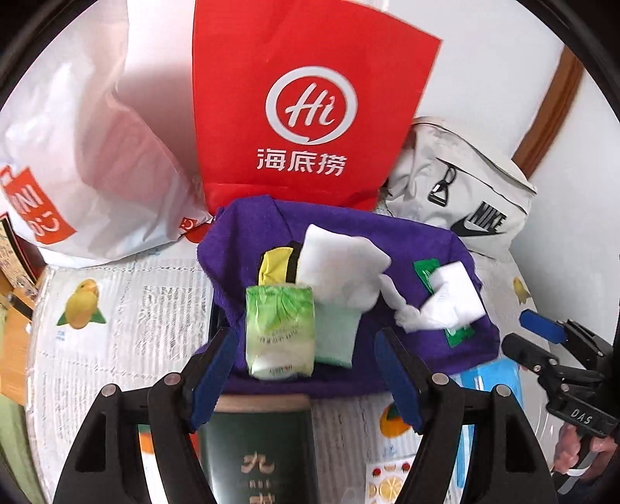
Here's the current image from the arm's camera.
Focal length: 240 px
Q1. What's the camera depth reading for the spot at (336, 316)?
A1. Roughly 21.7 centimetres from the viewpoint.

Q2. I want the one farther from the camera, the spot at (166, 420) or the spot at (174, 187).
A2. The spot at (174, 187).

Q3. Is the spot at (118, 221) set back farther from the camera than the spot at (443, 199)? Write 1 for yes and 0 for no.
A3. 0

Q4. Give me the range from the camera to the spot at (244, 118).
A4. It's roughly 18.8 centimetres from the lens.

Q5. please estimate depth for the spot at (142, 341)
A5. I'd say 19.0 centimetres.

